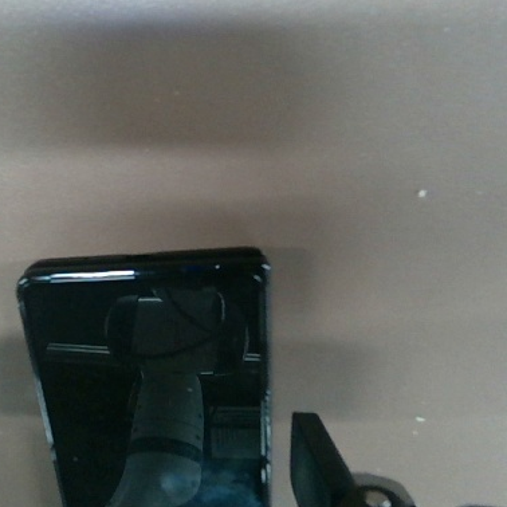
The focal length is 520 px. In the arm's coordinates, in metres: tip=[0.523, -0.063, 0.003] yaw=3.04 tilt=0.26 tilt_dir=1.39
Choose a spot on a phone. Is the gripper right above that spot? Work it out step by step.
Phone: at (152, 389)
Where the gripper would land: (143, 424)
Gap right in the image: about 0.003 m
Gap up in the image: about 0.016 m
Image right, in the arm's axes = (cos(yaw), sin(yaw)) = (cos(3.04), sin(3.04)) = (-0.995, 0.101)
Image up, in the arm's axes = (-sin(yaw), cos(yaw)) = (-0.101, -0.995)
Move = gap right * image right + gap up * image up = 0.003 * (-0.995, 0.101) + 0.016 * (-0.101, -0.995) = (-0.005, -0.016) m
Goal = tip + move = (0.523, -0.063) + (-0.005, -0.016) = (0.518, -0.079) m
Distance to move = sqrt((-0.005)^2 + (-0.016)^2) = 0.017 m
Lined up (within 0.02 m)? 0.017 < 0.02, so yes
